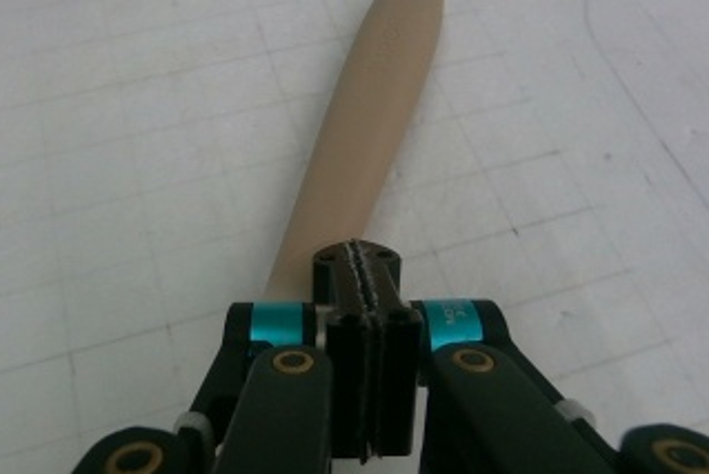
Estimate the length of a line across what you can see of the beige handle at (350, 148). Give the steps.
Physical size ≈ 1.9 cm
Opposite edges: (319, 137), (390, 163)
Apparent size = √((390 − 319)² + (163 − 137)²) = 76 px
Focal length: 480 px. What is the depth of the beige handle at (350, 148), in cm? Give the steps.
Depth = focal length × physical size / apparent size = 480 × 1.9 / 76 = 12.0 cm
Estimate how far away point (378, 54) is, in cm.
13.1
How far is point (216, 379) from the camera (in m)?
0.07
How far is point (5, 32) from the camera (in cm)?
15.3
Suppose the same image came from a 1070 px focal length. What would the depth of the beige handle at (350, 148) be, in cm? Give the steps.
Depth = focal length × physical size / apparent size = 1070 × 1.9 / 76 = 26.8 cm
